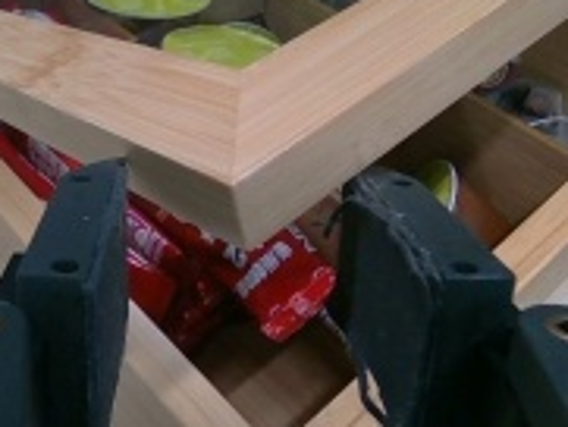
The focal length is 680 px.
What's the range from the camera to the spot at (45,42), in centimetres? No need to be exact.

About 17 cm.

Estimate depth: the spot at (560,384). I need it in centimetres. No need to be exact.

About 7 cm.

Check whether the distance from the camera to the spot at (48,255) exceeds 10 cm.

Nope.

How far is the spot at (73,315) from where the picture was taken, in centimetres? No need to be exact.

About 7 cm.

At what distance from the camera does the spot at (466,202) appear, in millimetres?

About 246 mm.

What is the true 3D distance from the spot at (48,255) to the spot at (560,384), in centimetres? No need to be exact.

About 5 cm.

